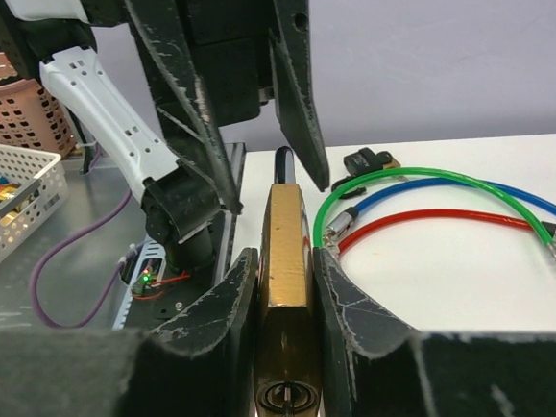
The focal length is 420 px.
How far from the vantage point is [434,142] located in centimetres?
76.4

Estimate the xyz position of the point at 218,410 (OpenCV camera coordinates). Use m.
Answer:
(-0.009, 0.032, 0.067)

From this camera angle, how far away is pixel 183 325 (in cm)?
8.1

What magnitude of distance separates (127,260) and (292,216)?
534 millimetres

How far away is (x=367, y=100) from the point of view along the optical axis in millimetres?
767

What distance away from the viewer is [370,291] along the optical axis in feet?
1.71

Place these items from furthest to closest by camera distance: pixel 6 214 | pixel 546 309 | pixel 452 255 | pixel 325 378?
pixel 6 214 > pixel 452 255 > pixel 546 309 > pixel 325 378

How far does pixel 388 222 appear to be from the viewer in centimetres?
60.6

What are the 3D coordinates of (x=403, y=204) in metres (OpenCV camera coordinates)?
(0.197, -0.007, 0.641)

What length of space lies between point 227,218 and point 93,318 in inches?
8.92

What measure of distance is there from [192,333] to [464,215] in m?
0.60

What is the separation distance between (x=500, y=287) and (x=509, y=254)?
0.06 m

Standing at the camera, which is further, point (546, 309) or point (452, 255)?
point (452, 255)

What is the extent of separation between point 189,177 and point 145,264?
0.572 ft

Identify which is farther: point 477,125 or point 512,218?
point 477,125

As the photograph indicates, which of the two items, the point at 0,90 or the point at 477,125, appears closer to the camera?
the point at 0,90

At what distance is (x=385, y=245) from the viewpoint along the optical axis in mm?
579

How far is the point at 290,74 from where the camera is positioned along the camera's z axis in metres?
0.20

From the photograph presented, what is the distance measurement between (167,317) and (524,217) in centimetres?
50.0

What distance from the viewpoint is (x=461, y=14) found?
662 millimetres

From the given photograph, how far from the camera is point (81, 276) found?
1.938 ft

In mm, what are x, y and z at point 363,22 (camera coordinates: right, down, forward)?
(141, -306, 676)

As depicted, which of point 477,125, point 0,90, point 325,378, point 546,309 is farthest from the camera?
point 477,125
